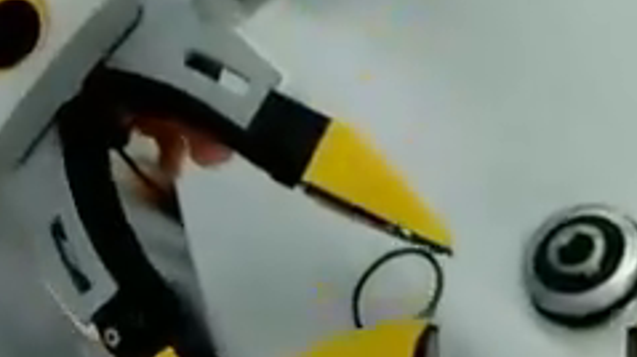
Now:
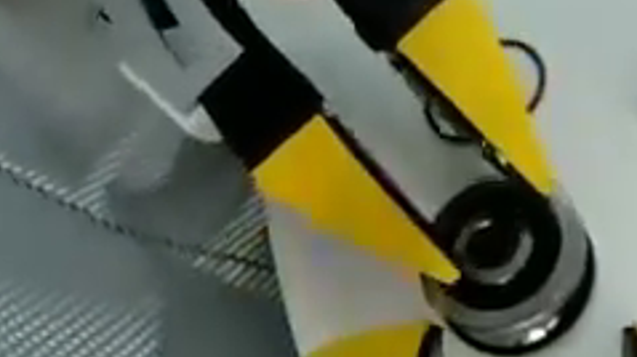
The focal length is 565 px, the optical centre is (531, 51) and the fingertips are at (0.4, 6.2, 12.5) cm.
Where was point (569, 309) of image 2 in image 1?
out of view
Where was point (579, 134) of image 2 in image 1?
[470, 319]
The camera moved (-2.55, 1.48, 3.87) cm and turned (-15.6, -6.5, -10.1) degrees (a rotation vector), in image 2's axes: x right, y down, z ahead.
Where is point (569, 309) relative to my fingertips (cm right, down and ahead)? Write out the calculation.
Match in image 1: out of view, so can't triangulate
Estimated depth ~ 11.9 cm
Right of the camera ~ 0.9 cm
Down from the camera ~ 5.9 cm
From the fingertips = (right, down, depth) - fingertips = (0.9, 5.9, 11.9) - (0.4, 6.2, 12.5) = (0.5, -0.3, -0.6) cm
Between the fingers? yes
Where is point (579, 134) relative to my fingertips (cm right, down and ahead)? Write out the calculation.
Match in image 1: (470, 319)
Lens distortion: too large to triangulate
Estimated depth ~ 16.5 cm
Right of the camera = (x - centre x) * depth / focal length = (579 - 531) * 16.5 / 565 = 1.4 cm
Down from the camera = (y - centre y) * depth / focal length = (134 - 51) * 16.5 / 565 = 2.4 cm
From the fingertips = (right, down, depth) - fingertips = (1.4, 2.4, 16.5) - (0.4, 6.2, 12.5) = (1.0, -3.8, 4.0) cm
Between the fingers? no
